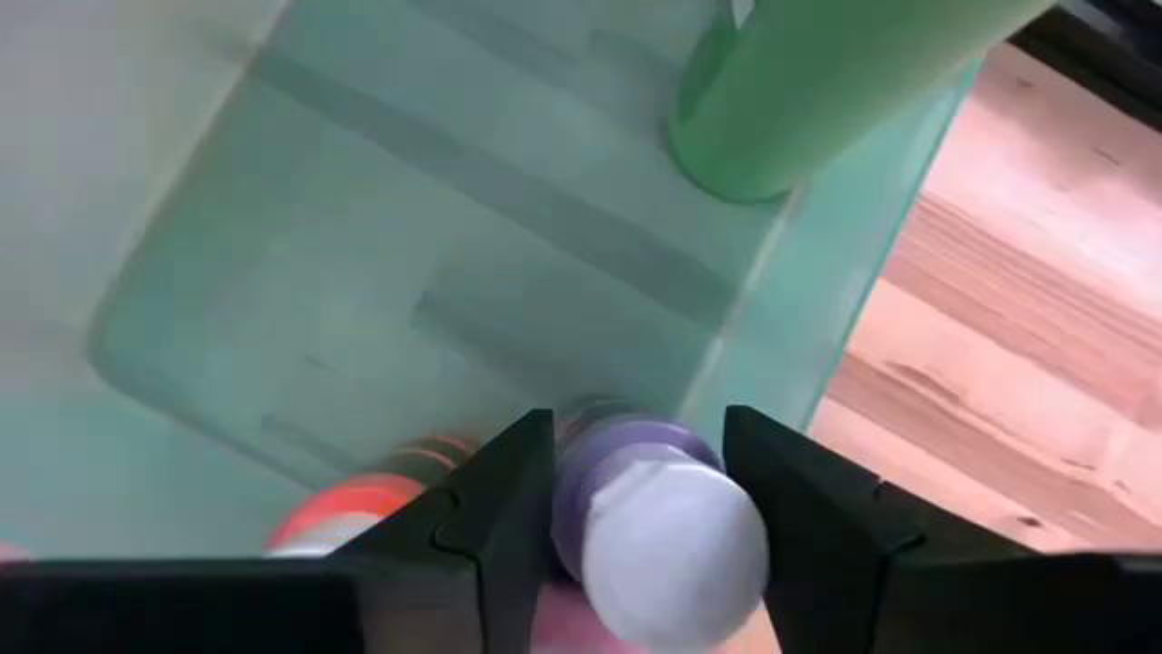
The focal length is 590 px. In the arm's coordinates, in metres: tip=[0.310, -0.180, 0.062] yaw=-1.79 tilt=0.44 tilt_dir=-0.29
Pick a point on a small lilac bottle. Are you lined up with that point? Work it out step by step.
Small lilac bottle: pixel (659, 533)
Spot straight below the gripper: (648, 425)
Gap right in the image: about -0.003 m
Gap up in the image: about -0.011 m
Image right, in the arm's axes = (cos(yaw), sin(yaw)) = (cos(-1.79), sin(-1.79)) = (-0.217, -0.976)
Image up, in the arm's axes = (-sin(yaw), cos(yaw)) = (0.976, -0.217)
Move = gap right * image right + gap up * image up = -0.003 * (-0.217, -0.976) + (-0.011) * (0.976, -0.217) = (-0.010, 0.005) m
Goal = tip + move = (0.310, -0.180) + (-0.010, 0.005) = (0.300, -0.175) m
Length of the move = sqrt((-0.010)^2 + 0.005^2) = 0.011 m
Lined up (within 0.02 m)? 0.011 < 0.02, so yes
